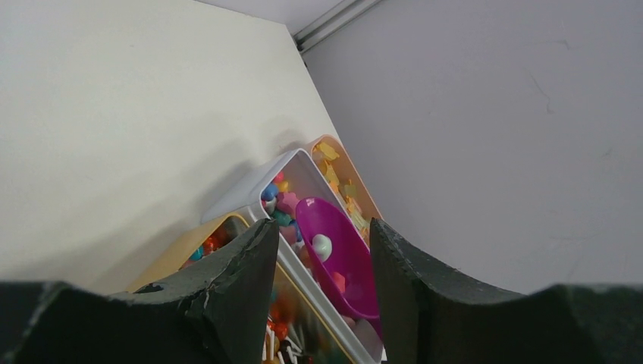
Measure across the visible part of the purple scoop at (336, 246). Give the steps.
Actual span ≈ 10.9 cm
Edges: (321, 198), (360, 317)
Apparent span = sqrt((360 - 321)^2 + (317 - 198)^2) = 125 px
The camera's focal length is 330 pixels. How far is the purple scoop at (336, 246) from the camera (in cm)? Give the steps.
Distance from the camera = focal length * actual span / apparent span = 330 * 10.9 / 125 = 28.8 cm
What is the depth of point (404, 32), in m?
0.527
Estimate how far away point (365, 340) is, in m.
0.286
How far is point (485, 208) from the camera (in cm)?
56.3
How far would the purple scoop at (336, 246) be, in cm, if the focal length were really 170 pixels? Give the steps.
Distance from the camera = focal length * actual span / apparent span = 170 * 10.9 / 125 = 14.8 cm
